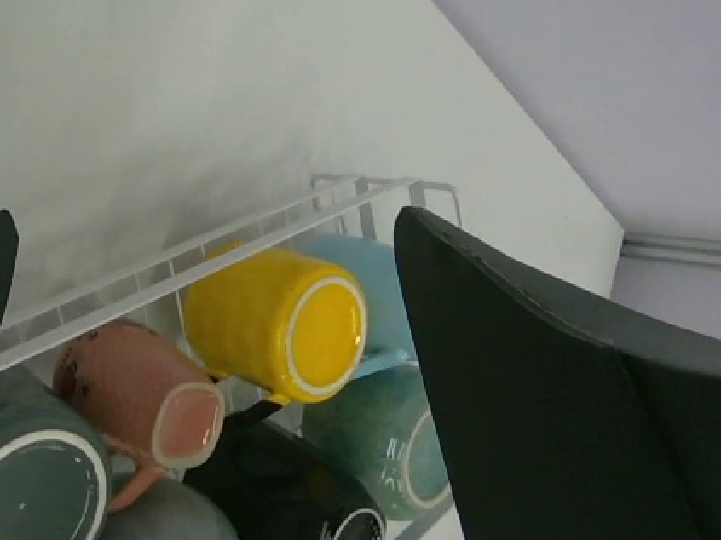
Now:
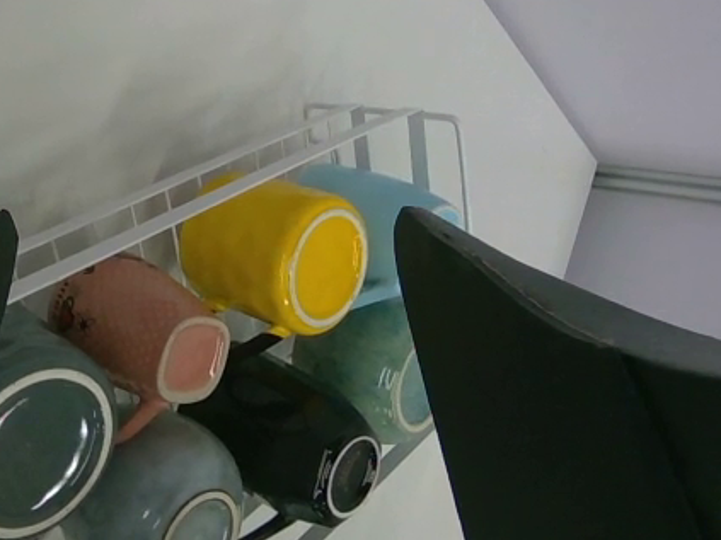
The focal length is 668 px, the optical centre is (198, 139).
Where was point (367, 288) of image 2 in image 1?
[369, 356]
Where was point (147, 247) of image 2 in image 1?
[152, 316]
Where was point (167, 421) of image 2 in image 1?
[167, 490]
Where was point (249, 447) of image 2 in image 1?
[251, 518]
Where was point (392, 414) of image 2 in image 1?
[401, 488]
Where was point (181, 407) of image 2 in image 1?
[185, 477]
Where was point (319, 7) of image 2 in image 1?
[322, 81]
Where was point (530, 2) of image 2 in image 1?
[537, 72]
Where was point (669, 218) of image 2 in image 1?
[703, 288]
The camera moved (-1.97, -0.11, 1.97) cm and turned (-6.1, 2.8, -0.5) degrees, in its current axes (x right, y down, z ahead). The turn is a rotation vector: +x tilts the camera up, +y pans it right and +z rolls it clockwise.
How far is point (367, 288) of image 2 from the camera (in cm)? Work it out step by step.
Same point in image 1: (369, 356)
Lens distortion: small
Corrected for the turn = (369, 356) rotated by (6.1, -2.8, 0.5) degrees = (329, 279)
Parallax in x = 329 - 367 = -38 px
Pixels from centre = 329 - 198 = 131 px
Depth = (focal length × move right - pixels from centre × move ahead) / parallax = (668 × (-1.97) - 131 × 1.97) / (-38) = (-1315.96 - 258.07) / (-38) = -1574.03 / (-38) = 41.4 cm
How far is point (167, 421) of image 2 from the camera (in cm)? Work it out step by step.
Same point in image 1: (167, 490)
Lens distortion: small
Corrected for the turn = (167, 490) rotated by (6.1, -2.8, 0.5) degrees = (134, 404)
Parallax in x = 134 - 167 = -33 px
Pixels from centre = 134 - 198 = -64 px
Depth = (focal length × move right - pixels from centre × move ahead) / parallax = (668 × (-1.97) - (-64) × 1.97) / (-33) = (-1315.96 - (-126.08)) / (-33) = -1189.88 / (-33) = 36.1 cm
